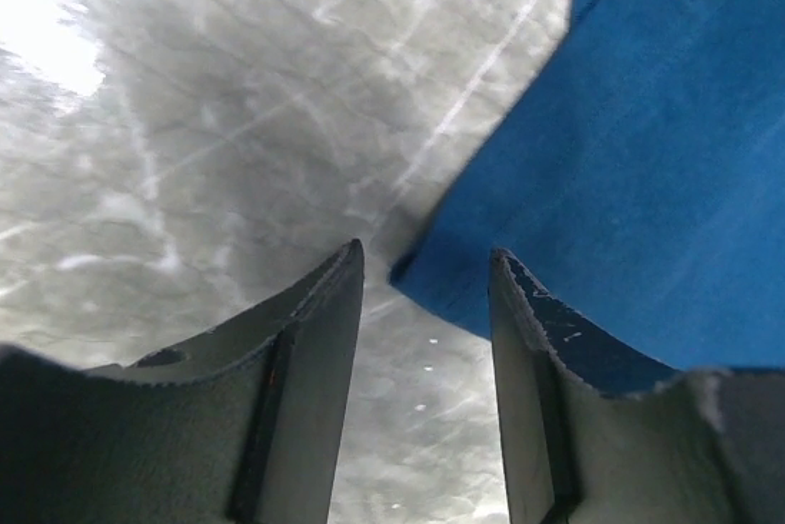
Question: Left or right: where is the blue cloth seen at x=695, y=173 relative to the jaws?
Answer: right

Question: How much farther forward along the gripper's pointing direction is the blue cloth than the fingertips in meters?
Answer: 0.032 m

